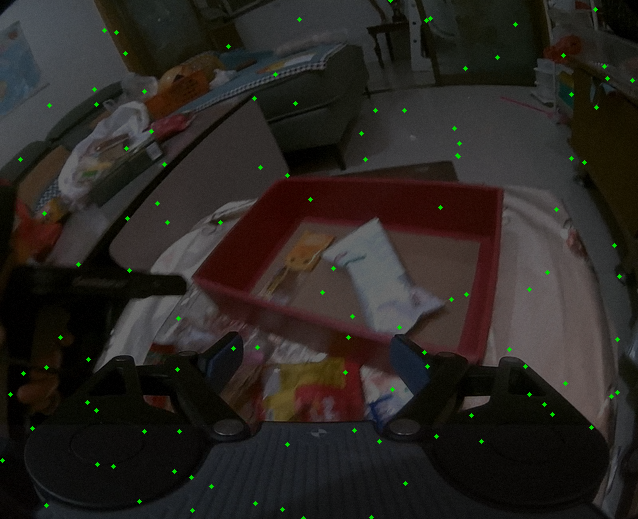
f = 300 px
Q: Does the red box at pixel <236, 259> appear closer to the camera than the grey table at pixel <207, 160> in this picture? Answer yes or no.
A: Yes.
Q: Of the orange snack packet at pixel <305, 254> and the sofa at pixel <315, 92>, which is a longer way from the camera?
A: The sofa, by depth.
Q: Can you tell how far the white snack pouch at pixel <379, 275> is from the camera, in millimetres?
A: Around 276 mm.
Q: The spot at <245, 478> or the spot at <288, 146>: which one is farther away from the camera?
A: The spot at <288, 146> lies farther out.
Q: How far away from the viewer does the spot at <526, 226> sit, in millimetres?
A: Roughly 287 mm from the viewpoint.
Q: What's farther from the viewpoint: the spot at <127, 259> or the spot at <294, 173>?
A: The farther one is the spot at <294, 173>.
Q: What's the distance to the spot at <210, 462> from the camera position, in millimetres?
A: Approximately 44 mm.
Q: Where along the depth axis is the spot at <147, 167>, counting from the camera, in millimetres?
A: About 511 mm from the camera.
